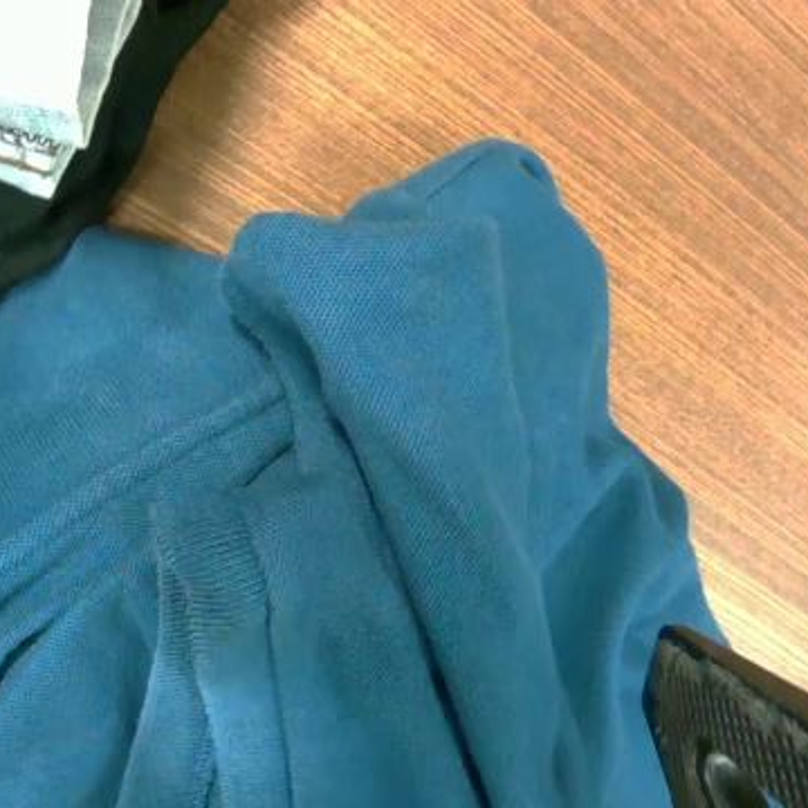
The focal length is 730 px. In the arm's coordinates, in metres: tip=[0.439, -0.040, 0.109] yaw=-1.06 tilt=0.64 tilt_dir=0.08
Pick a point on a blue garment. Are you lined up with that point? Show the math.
Blue garment: pixel (252, 501)
Going straight down, the gripper lands at: (205, 596)
Offset right in the picture ~ 0.011 m
Offset up in the picture ~ 0.020 m
Picture right, in the arm's axes = (cos(yaw), sin(yaw)) = (cos(-1.06), sin(-1.06)) = (0.489, -0.872)
Picture up, in the arm's axes = (-sin(yaw), cos(yaw)) = (0.872, 0.489)
Move = offset right * picture right + offset up * picture up = 0.011 * (0.489, -0.872) + 0.020 * (0.872, 0.489) = (0.023, 0.000) m
Goal = tip + move = (0.439, -0.040) + (0.023, 0.000) = (0.462, -0.040) m
Distance to move = sqrt(0.023**2 + 0.000**2) = 0.023 m
Lined up (within 0.02 m)? 0.023 >= 0.02, so no
